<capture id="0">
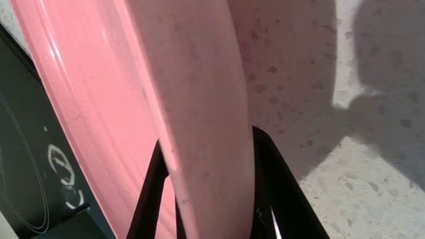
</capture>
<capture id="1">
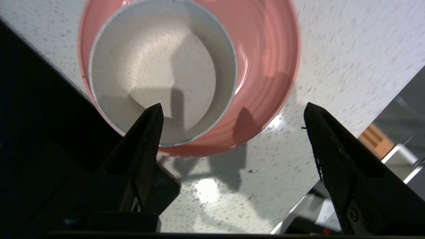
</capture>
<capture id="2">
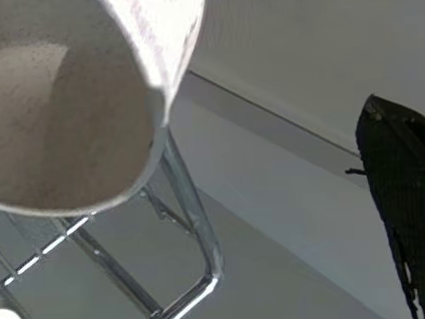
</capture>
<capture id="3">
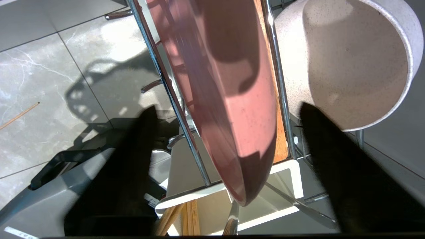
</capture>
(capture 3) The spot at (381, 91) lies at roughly 16.0 cm from the camera.
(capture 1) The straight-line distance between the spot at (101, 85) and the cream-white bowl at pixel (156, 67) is 5.4 cm.
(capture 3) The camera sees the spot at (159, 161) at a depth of 58.3 cm.
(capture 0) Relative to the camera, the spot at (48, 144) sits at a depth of 30.6 cm.
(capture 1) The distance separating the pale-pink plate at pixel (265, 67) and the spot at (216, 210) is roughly 15.2 cm.
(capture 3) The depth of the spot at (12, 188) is 86.4 cm.
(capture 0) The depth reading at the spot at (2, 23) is 30.0 cm.
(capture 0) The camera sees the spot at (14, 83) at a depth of 30.7 cm.
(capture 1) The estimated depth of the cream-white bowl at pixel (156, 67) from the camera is 21.0 cm.
